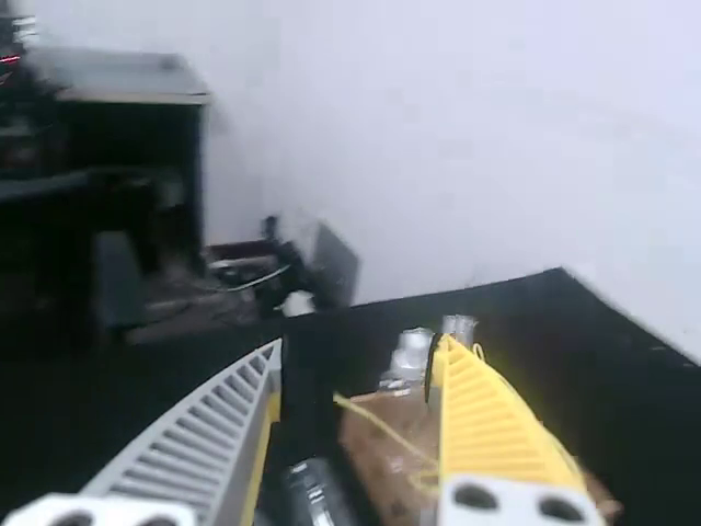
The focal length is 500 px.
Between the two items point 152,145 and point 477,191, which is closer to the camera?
point 477,191

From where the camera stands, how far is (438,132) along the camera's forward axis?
1.013m

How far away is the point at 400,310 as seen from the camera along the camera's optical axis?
0.634m

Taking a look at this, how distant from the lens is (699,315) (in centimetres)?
64.0

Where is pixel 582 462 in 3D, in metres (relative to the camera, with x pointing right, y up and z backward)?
(0.233, -0.198, -0.477)

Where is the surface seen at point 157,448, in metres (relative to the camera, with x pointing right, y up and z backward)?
(-0.032, -0.034, -0.087)

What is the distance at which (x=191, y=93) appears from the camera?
160.9cm

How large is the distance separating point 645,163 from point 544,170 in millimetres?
160

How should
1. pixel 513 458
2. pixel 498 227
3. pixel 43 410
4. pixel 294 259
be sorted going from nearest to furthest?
pixel 513 458 → pixel 43 410 → pixel 498 227 → pixel 294 259

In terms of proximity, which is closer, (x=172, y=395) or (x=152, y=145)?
(x=172, y=395)

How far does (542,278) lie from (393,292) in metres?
0.511

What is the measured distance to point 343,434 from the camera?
1.687 feet

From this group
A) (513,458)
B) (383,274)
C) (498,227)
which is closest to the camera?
(513,458)

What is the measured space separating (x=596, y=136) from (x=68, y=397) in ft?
2.414

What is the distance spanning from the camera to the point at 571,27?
72.1 cm

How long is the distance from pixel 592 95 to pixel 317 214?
3.123ft

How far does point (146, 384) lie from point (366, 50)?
96.3cm

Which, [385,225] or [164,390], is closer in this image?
[164,390]

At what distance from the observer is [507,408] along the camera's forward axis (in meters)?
0.096

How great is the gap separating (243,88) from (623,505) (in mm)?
1614

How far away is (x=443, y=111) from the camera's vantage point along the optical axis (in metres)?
0.992

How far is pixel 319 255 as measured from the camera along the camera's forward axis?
1.593m

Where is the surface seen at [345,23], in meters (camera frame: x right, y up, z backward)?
(0.019, 0.565, -1.222)
